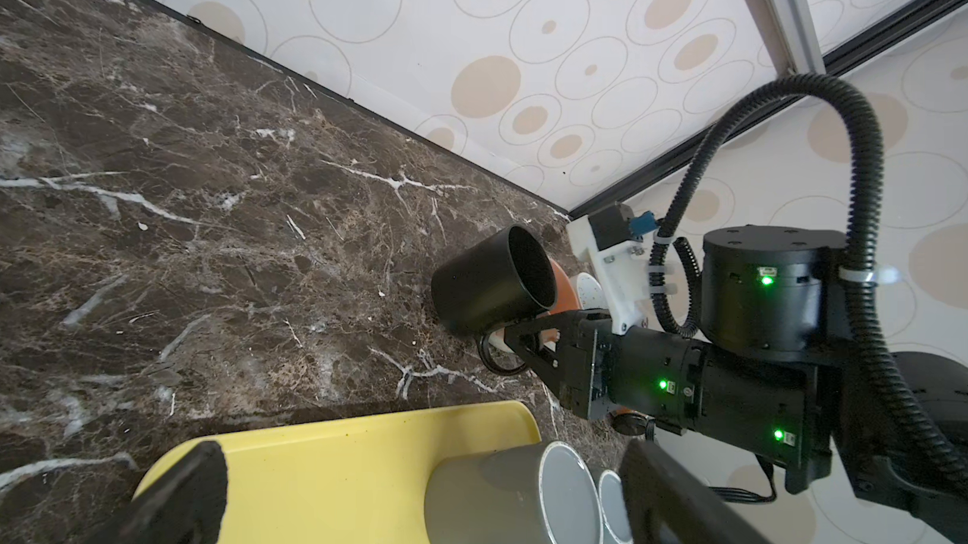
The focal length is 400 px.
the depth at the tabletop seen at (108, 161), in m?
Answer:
0.290 metres.
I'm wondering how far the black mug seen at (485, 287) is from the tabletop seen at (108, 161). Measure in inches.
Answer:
12.2 inches.
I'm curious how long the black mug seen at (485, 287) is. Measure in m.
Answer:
0.126 metres.
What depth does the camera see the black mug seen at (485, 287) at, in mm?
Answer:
368 millimetres.
